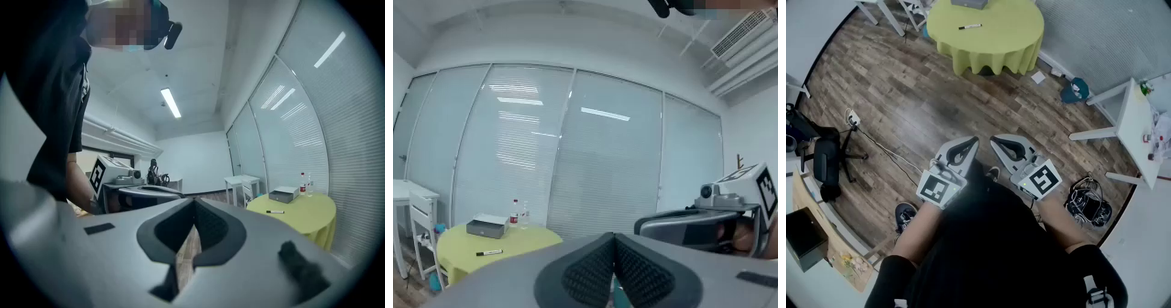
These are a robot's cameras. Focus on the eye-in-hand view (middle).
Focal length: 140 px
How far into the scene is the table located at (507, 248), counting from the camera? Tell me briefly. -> 0.69 m, roughly.
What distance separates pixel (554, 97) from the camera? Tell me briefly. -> That's 1.53 m.
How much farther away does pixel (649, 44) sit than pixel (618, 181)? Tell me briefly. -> It's 0.46 m deeper.
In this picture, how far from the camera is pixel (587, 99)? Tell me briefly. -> It's about 1.55 m away.
